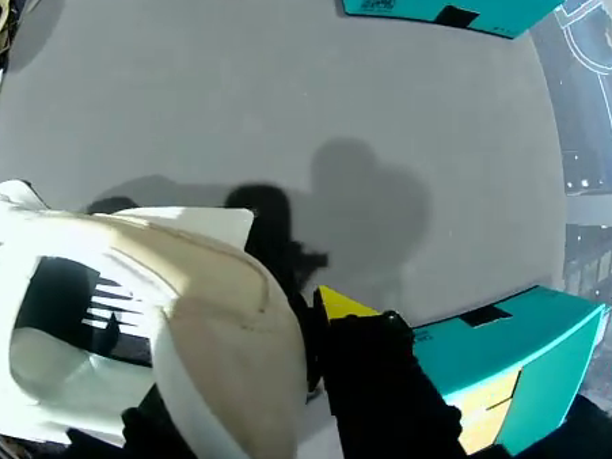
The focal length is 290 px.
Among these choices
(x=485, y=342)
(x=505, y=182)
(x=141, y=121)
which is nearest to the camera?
(x=485, y=342)

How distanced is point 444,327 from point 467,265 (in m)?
0.084

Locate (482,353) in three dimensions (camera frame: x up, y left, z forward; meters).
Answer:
(-0.132, -0.176, 0.231)

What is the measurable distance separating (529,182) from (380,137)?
249 millimetres

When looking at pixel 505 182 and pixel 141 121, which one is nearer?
pixel 141 121

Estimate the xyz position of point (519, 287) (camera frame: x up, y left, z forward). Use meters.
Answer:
(-0.099, -0.315, 0.337)

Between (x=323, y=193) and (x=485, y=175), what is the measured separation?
0.705 feet

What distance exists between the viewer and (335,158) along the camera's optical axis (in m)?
0.301

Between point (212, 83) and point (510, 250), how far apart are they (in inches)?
17.47

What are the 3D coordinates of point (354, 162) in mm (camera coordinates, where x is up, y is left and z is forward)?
(72, -53, 303)

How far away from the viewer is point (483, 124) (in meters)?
0.309

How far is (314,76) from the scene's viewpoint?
289mm

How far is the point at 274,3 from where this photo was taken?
10.81 inches

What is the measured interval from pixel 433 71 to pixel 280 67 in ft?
0.636

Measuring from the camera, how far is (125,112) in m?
0.276

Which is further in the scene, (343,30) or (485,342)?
(343,30)

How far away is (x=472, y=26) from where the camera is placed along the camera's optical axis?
28.2 centimetres

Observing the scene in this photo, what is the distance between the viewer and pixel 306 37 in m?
0.283

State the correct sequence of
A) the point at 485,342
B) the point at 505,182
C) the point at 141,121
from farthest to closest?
the point at 505,182 → the point at 141,121 → the point at 485,342

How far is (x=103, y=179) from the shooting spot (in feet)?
0.930

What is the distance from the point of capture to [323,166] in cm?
30.1

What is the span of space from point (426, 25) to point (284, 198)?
0.990 ft
